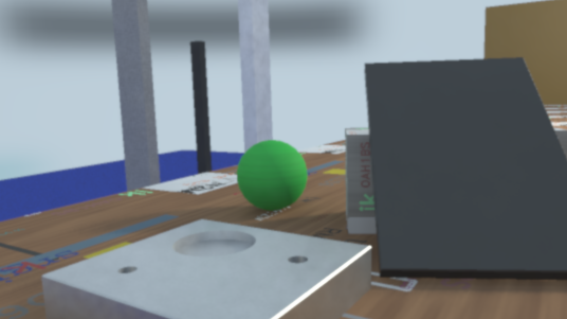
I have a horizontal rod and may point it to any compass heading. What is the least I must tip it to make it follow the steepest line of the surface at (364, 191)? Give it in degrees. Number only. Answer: 90
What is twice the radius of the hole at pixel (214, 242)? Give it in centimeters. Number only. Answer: 3.1
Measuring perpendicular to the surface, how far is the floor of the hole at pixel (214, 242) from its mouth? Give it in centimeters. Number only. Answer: 0.4
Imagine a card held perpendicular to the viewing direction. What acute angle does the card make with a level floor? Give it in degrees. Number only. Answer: 82
